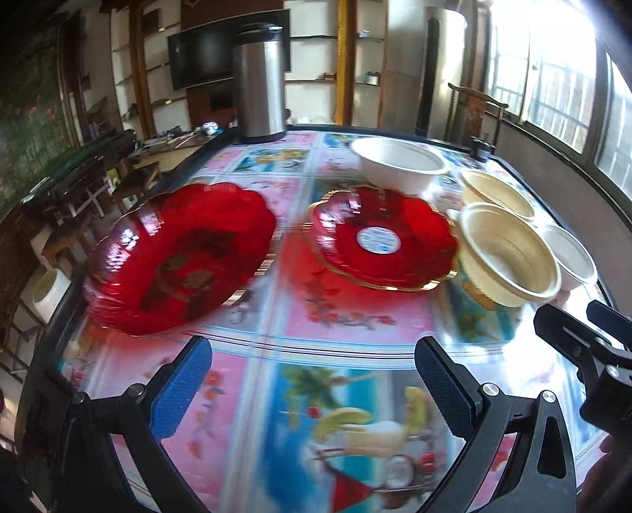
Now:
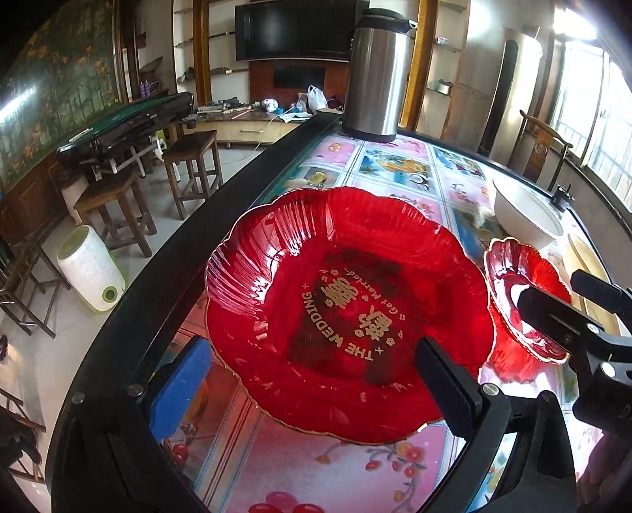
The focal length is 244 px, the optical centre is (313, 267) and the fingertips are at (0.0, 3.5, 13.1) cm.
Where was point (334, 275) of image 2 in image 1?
[176, 251]
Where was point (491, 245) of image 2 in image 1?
[329, 197]
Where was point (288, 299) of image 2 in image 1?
[145, 273]
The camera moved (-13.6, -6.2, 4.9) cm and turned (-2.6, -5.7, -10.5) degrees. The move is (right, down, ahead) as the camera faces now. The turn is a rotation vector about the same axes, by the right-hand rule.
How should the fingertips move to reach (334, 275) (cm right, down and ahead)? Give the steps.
Same point in image 1: (176, 251)
Lens distortion: too large to triangulate
Depth ≈ 20.7 cm
Right of the camera = (x - centre x) × depth / focal length = (334 - 313) × 20.7 / 244 = 1.8 cm
Down from the camera = (y - centre y) × depth / focal length = (275 - 267) × 20.7 / 244 = 0.7 cm
Offset = (right, down, depth) - fingertips = (1.8, 0.7, 20.7) - (0.0, 3.5, 13.1) = (1.8, -2.8, 7.6) cm
Between the fingers? no
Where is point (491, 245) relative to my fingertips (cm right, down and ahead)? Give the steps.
Same point in image 1: (329, 197)
Lens distortion: too large to triangulate
Depth ≈ 21.3 cm
Right of the camera ≈ 19.4 cm
Down from the camera ≈ -2.4 cm
Offset = (right, down, depth) - fingertips = (19.4, -2.4, 21.3) - (0.0, 3.5, 13.1) = (19.4, -5.9, 8.2) cm
Between the fingers? no
